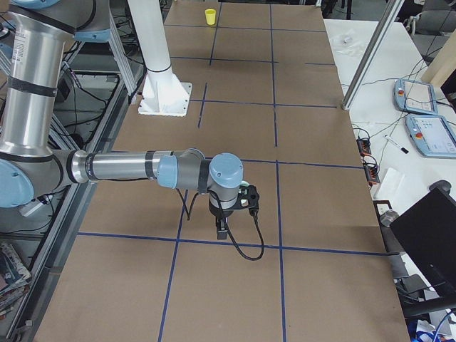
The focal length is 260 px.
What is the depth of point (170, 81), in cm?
135.2
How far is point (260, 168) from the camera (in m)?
1.219
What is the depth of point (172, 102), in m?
1.429
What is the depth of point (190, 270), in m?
0.959
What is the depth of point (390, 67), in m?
1.849
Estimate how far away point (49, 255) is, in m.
1.758
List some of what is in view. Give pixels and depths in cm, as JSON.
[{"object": "stack of books", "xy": [15, 276], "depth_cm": 152.3}, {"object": "aluminium frame post", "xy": [391, 13], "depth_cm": 101.8}, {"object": "black monitor", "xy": [428, 229], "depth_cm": 82.1}, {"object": "clear plastic bag", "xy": [348, 44], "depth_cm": 194.9}]
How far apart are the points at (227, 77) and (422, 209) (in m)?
1.204
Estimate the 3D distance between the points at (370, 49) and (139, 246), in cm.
127.4
